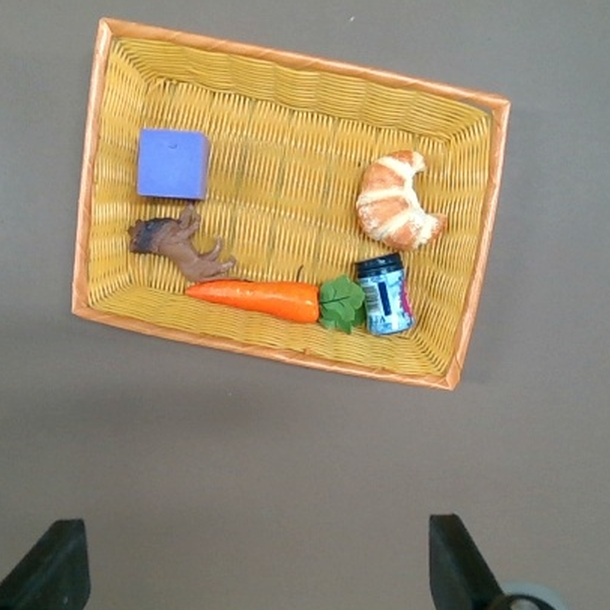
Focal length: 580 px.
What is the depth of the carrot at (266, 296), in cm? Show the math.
Actual span ≈ 13.4 cm
Edge pixels: (193, 284), (319, 305)
Span in pixels = √((319 - 193)² + (305 - 284)²) = 128 px
Distance = focal length × actual span / span in pixels = 580 × 13.4 / 128 = 60.7 cm
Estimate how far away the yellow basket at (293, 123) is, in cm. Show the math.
Actual span ≈ 39.3 cm
Edge pixels: (82, 168), (487, 245)
Span in pixels = √((487 - 82)² + (245 - 168)²) = 412 px
Distance = focal length × actual span / span in pixels = 580 × 39.3 / 412 = 55.3 cm
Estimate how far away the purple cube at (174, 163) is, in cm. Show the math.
Actual span ≈ 6.5 cm
Edge pixels: (137, 161), (206, 166)
Span in pixels = √((206 - 137)² + (166 - 161)²) = 69 px
Distance = focal length × actual span / span in pixels = 580 × 6.5 / 69 = 54.6 cm
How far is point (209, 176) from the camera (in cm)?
61.0
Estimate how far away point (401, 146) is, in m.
0.605
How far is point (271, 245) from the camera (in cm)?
62.0
